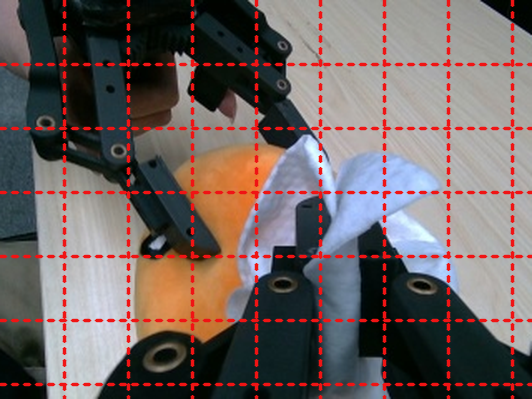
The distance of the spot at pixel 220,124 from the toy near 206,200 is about 18.1 cm.
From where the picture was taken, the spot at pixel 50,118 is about 12.0 cm away.
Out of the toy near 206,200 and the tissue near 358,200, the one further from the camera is the toy.
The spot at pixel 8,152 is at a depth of 113.4 cm.
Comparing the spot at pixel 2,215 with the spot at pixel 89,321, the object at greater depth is the spot at pixel 2,215.
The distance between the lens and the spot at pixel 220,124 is 29.9 cm.
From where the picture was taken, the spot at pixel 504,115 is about 34.4 cm away.
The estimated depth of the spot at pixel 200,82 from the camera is 18.6 cm.
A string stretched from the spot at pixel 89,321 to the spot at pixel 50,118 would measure 11.9 cm.
